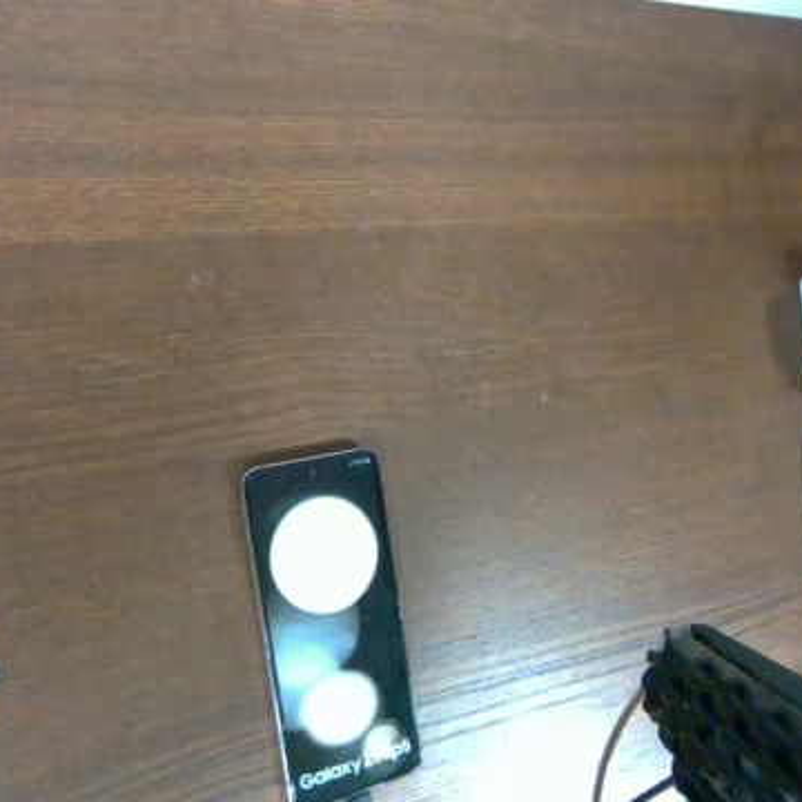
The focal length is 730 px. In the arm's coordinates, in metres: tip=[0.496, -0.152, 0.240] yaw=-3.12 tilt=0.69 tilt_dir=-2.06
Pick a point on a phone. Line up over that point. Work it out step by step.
Phone: at (321, 553)
Where the gripper would land: (126, 543)
Error right in the picture ≈ 0.091 m
Error up in the picture ≈ -0.006 m
Picture right, in the arm's axes = (cos(yaw), sin(yaw)) = (cos(-3.12), sin(-3.12)) = (-1.000, -0.022)
Picture up, in the arm's axes = (-sin(yaw), cos(yaw)) = (0.022, -1.000)
Move = error right · picture right + error up · picture up = 0.091 · (-1.000, -0.022) + (-0.006) · (0.022, -1.000) = (-0.091, 0.004) m
New position = tip + move = (0.496, -0.152) + (-0.091, 0.004) = (0.405, -0.148) m
Distance to move = √((-0.091)² + 0.004²) = 0.091 m
Already lined up (within 0.02 m)? 0.091 ≥ 0.02, so no
